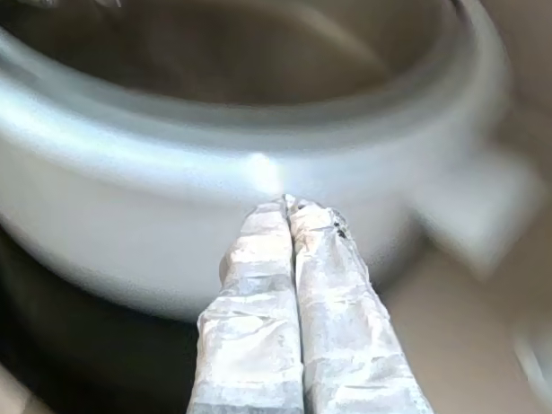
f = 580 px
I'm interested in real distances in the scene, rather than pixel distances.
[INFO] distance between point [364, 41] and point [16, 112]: 28.5 centimetres
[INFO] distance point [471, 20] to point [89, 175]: 23.5 centimetres
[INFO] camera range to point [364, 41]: 44.2 centimetres
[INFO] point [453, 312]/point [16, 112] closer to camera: Point [16, 112]
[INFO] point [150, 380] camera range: 27.0 centimetres
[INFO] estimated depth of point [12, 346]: 26.3 centimetres
